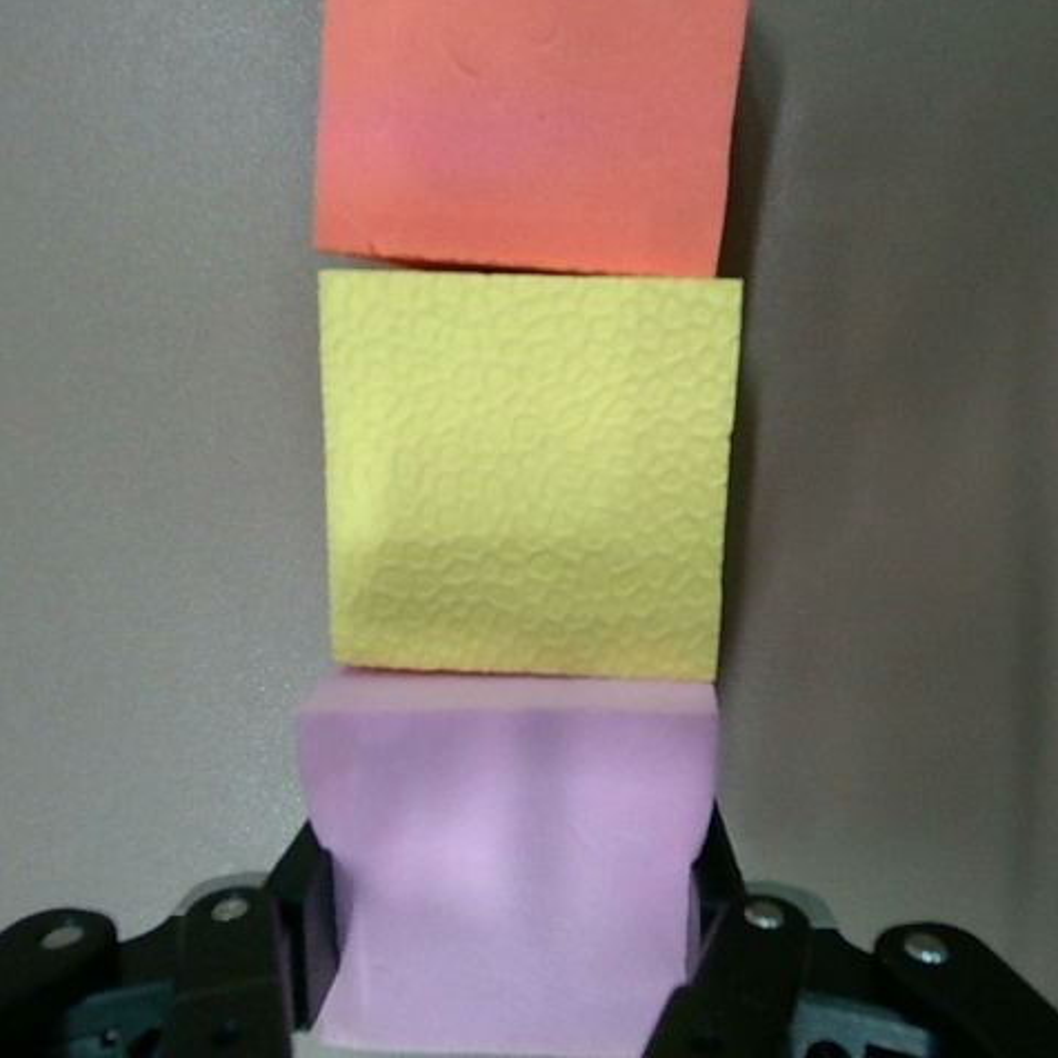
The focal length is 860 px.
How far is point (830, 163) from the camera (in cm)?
17.7
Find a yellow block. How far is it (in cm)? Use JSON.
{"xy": [534, 467], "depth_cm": 12.6}
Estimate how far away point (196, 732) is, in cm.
20.1
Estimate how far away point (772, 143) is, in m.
0.175
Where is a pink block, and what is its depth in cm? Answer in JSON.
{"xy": [512, 850], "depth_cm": 12.7}
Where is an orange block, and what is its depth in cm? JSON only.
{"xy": [521, 123], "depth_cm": 11.8}
